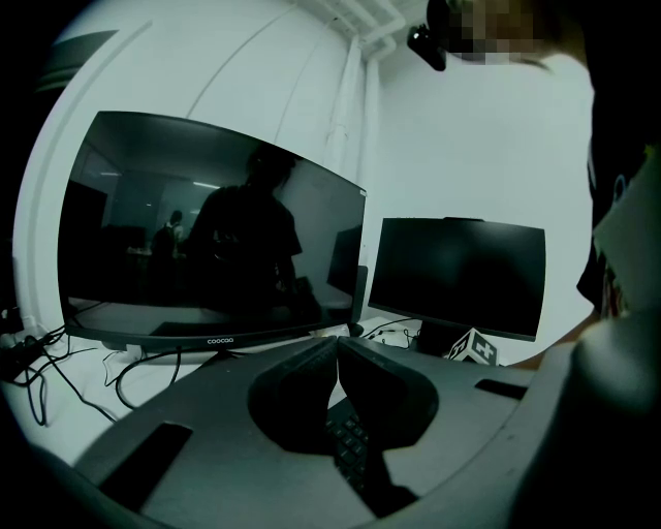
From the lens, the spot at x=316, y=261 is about 0.319 m away.
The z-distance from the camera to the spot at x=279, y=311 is 0.279 m.
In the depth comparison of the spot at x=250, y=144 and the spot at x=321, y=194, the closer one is the spot at x=250, y=144.
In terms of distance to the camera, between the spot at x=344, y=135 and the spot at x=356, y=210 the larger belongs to the spot at x=344, y=135.
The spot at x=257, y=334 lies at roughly 0.253 m from the camera.
